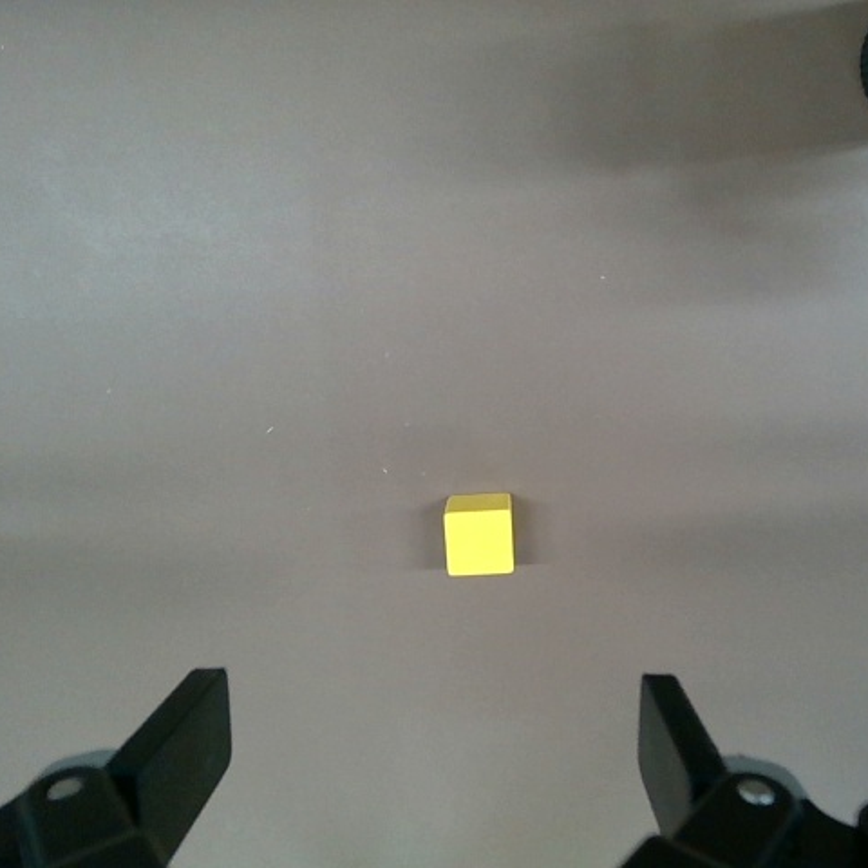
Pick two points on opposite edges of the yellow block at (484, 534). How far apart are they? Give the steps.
True size ≈ 5.1 cm
Edge pixels: (443, 534), (514, 534)
Apparent size = 514 - 443 = 71 px
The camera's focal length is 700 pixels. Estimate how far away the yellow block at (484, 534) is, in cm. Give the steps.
Distance = focal length · true size / apparent size = 700 · 5.1 / 71 = 50.3 cm
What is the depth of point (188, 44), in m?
0.496
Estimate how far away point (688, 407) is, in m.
0.537
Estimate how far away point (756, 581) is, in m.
0.564
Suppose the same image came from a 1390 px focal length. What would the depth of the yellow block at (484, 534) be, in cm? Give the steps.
Distance = focal length · true size / apparent size = 1390 · 5.1 / 71 = 99.8 cm
